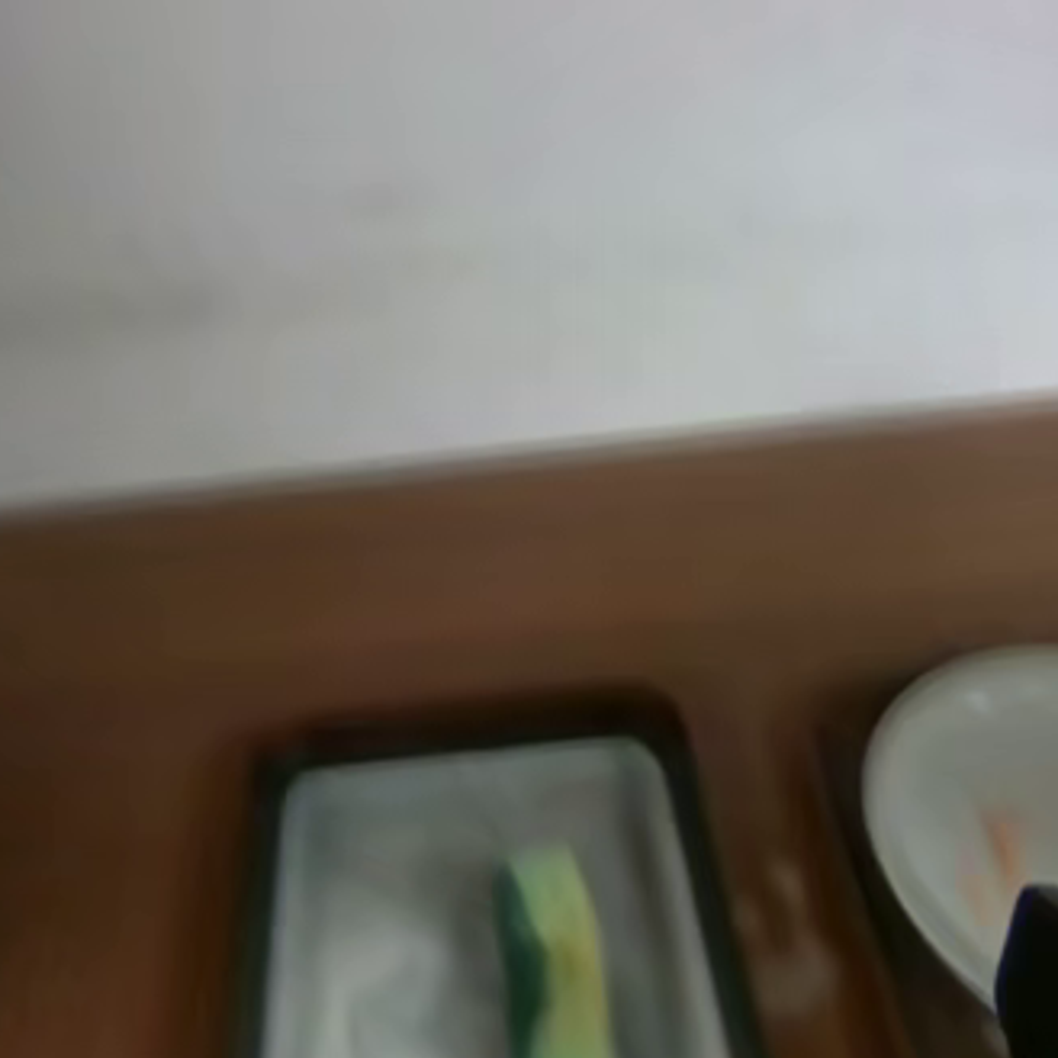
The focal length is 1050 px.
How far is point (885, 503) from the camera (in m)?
0.590
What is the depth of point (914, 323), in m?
0.600
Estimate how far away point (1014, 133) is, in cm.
52.5
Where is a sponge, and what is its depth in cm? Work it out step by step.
Location: (561, 1030)
Endpoints: (508, 1007), (604, 998)
Apparent size = √((604 − 508)² + (1007 − 998)²) = 96 px
True size ≈ 3.4 cm
Depth = focal length × true size / apparent size = 1050 × 3.4 / 96 = 37.2 cm
